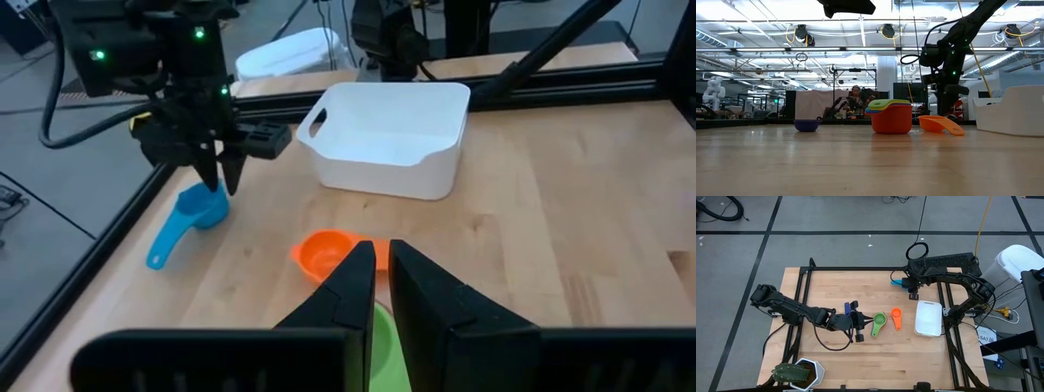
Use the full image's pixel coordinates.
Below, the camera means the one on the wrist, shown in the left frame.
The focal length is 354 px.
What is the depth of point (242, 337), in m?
0.035
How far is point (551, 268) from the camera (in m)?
0.332
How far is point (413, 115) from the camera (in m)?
0.475
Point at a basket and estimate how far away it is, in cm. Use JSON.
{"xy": [387, 137], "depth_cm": 51.6}
